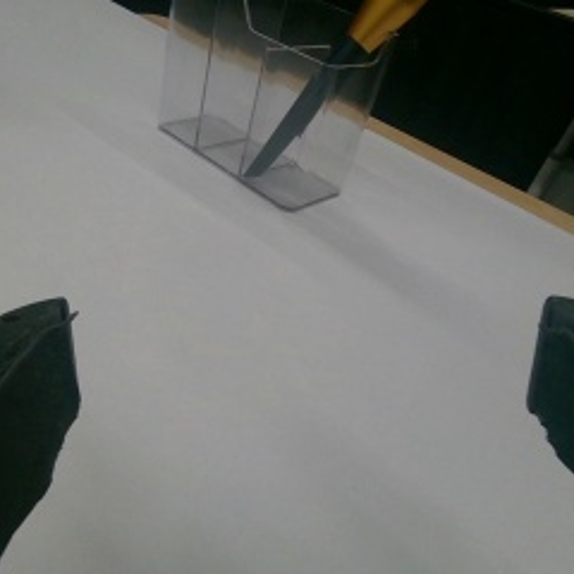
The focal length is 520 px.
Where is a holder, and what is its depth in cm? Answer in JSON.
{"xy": [247, 51], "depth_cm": 28.8}
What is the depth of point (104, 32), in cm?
50.8
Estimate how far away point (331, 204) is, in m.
0.334
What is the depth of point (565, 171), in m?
1.532
